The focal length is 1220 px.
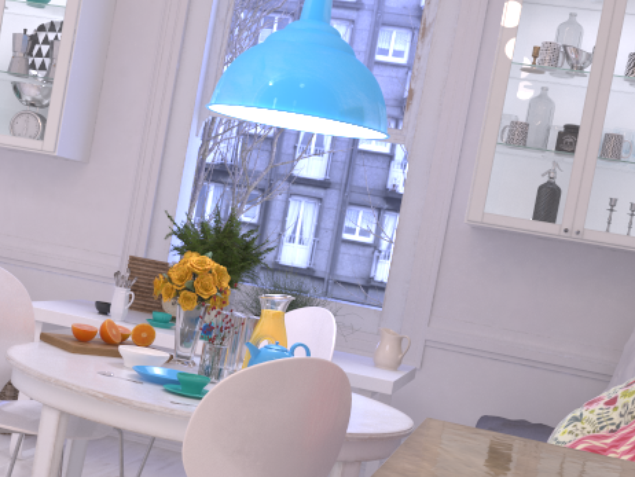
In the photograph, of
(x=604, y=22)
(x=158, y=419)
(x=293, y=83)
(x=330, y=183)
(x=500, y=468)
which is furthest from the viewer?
(x=330, y=183)

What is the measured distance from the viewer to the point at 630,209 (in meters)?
4.87

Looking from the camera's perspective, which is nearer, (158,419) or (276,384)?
(276,384)

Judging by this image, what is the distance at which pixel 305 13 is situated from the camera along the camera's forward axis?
12.2ft

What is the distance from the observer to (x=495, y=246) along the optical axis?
535 centimetres

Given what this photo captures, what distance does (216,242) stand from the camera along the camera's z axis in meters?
4.94

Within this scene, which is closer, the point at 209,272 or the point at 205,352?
the point at 205,352

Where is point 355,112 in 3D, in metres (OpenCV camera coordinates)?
(0.10, -0.36, 3.53)

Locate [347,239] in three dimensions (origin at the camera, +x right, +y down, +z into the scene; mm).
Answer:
(206, 11, 8857)

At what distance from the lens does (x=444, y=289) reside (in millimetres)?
5382

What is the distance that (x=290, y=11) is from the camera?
5704 millimetres

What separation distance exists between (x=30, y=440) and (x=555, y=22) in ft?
9.06

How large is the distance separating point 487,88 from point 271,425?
10.6 ft

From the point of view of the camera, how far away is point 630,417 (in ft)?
10.7

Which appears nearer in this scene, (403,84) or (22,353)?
(22,353)

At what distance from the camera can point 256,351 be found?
3.34 metres

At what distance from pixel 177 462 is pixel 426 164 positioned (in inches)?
67.0

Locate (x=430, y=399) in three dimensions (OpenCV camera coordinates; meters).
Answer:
(0.49, 0.70, 5.38)

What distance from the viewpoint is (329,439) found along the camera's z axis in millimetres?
2548

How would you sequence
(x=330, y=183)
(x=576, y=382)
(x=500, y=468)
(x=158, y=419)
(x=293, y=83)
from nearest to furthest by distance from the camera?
1. (x=500, y=468)
2. (x=158, y=419)
3. (x=293, y=83)
4. (x=576, y=382)
5. (x=330, y=183)

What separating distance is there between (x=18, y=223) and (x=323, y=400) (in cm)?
361

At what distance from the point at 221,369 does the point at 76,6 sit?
8.29ft

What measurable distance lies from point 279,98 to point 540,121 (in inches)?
69.4
